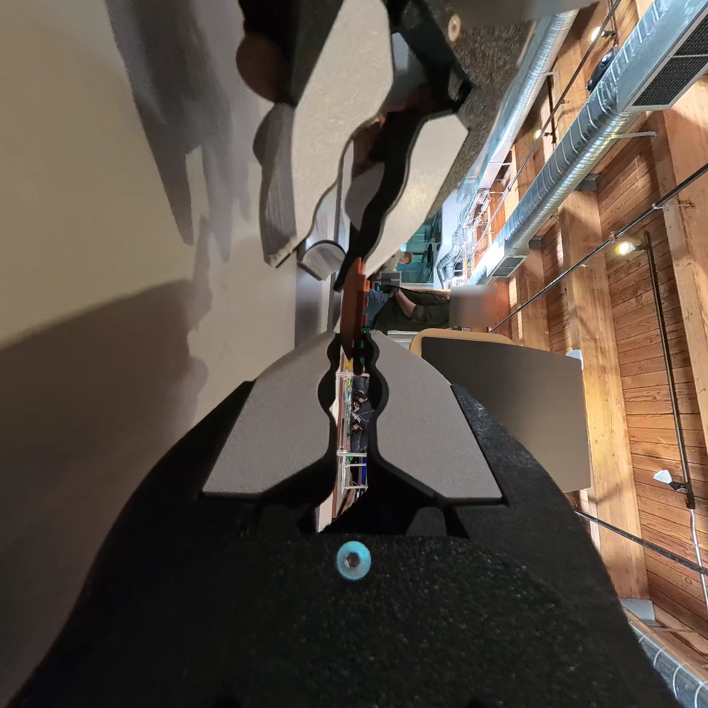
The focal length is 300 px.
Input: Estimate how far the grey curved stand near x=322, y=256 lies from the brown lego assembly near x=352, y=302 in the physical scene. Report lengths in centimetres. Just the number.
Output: 21.1
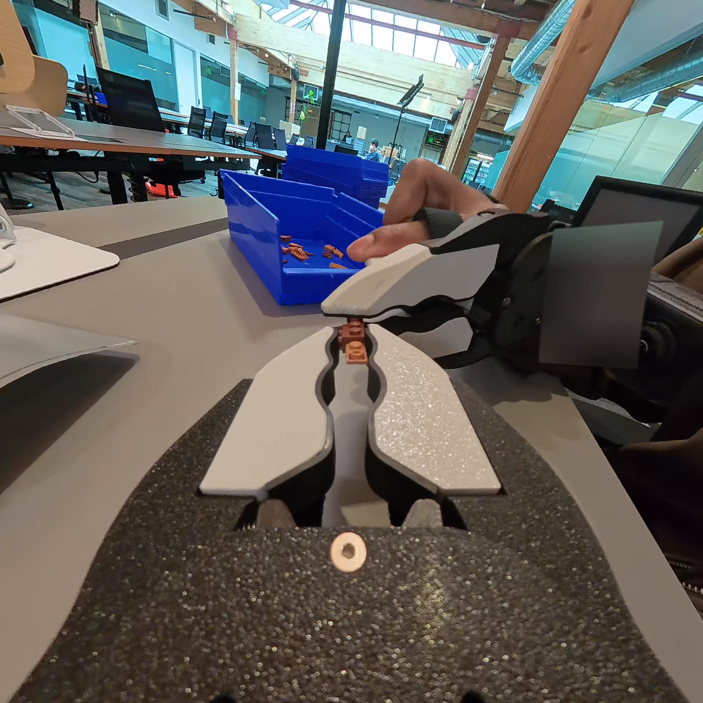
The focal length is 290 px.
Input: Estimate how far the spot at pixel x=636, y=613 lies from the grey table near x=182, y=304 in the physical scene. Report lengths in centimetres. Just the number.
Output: 42.6
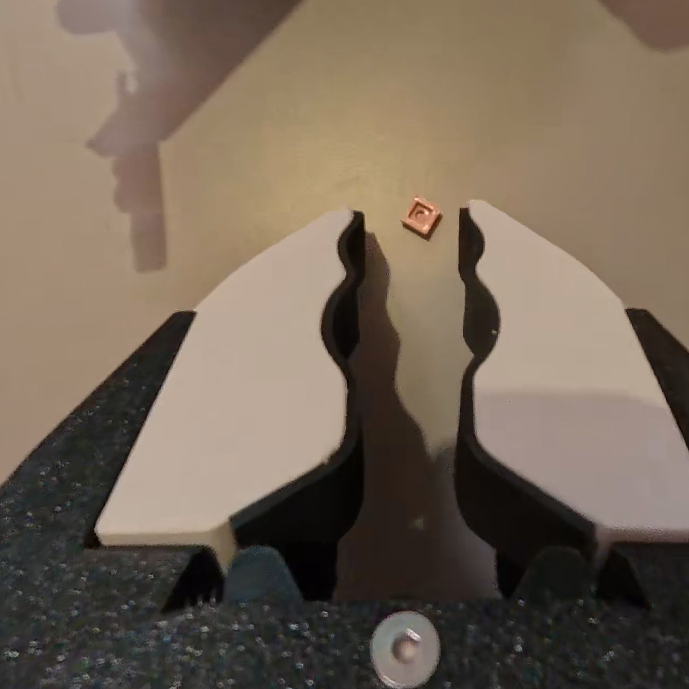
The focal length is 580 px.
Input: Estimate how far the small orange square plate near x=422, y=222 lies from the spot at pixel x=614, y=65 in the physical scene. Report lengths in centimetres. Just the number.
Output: 6.9
